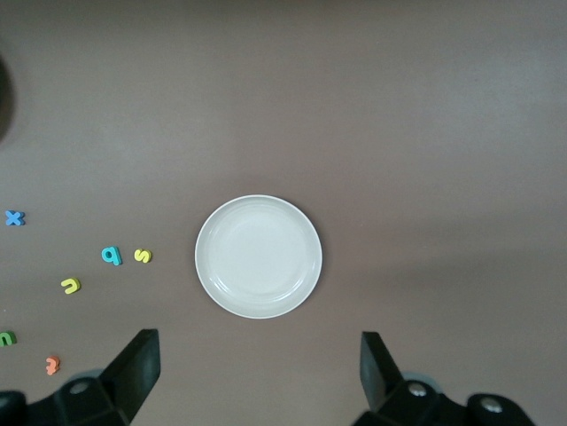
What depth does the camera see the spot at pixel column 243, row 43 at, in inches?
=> 20.3 inches.
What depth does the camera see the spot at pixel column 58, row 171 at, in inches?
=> 21.7 inches.
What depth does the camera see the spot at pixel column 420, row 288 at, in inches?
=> 22.0 inches.
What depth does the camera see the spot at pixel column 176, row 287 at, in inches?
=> 22.5 inches.
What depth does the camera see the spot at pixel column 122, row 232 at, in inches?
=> 22.1 inches.
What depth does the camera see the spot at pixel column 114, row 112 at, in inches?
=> 21.1 inches.
